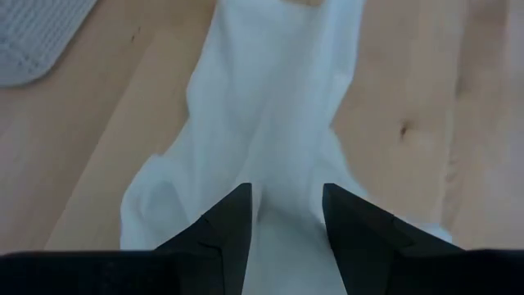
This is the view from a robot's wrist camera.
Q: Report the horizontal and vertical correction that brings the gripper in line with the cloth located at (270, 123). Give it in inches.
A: 0.3 inches to the left and 0.8 inches up to line up with the cloth located at (270, 123).
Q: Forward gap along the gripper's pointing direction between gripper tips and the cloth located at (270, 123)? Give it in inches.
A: About 1.8 inches, forward only.
